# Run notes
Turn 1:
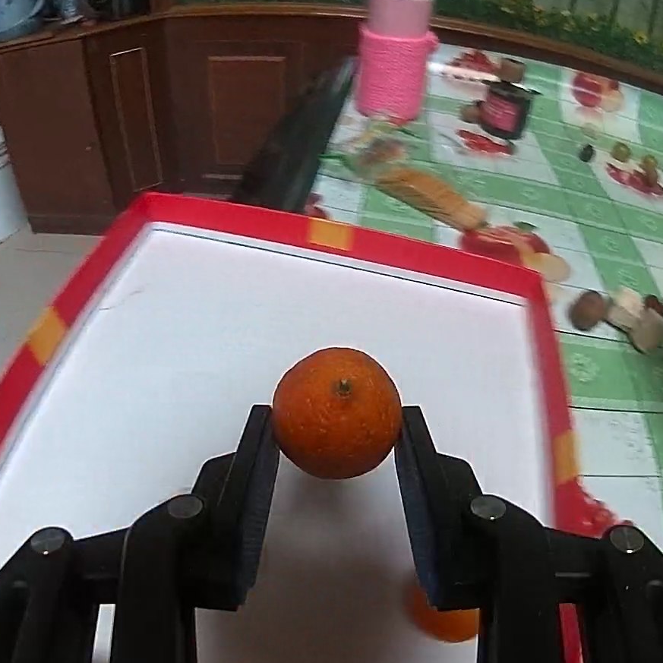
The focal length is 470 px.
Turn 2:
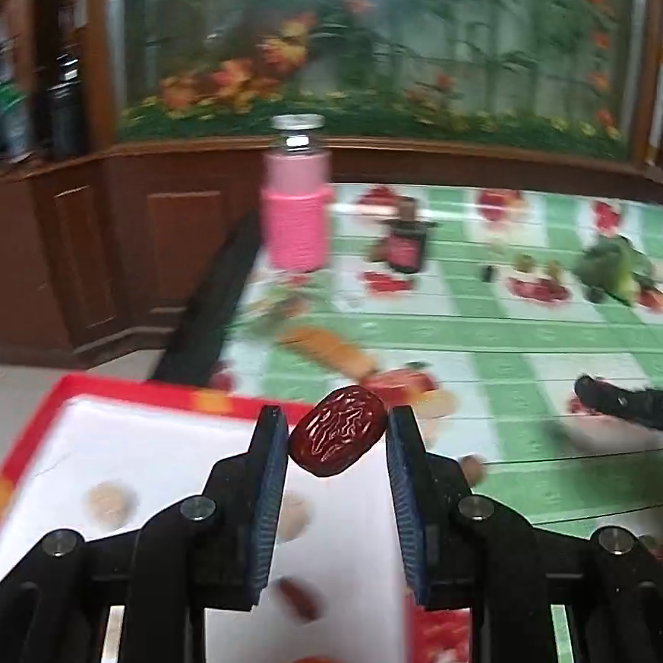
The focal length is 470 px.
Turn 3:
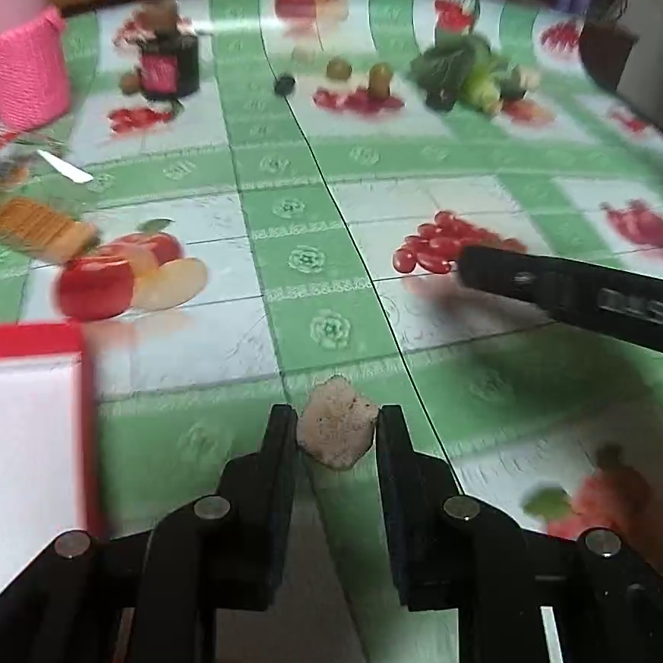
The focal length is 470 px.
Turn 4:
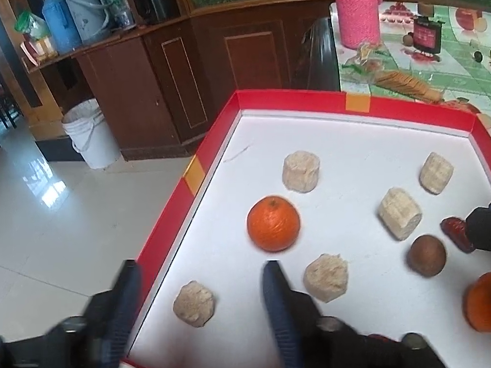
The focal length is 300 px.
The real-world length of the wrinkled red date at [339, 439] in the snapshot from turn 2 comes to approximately 3 cm.
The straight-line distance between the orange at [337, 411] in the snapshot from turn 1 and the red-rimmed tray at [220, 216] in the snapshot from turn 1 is 21 cm.
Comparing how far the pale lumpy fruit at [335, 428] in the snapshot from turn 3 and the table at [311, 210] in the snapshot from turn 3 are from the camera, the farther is the table.
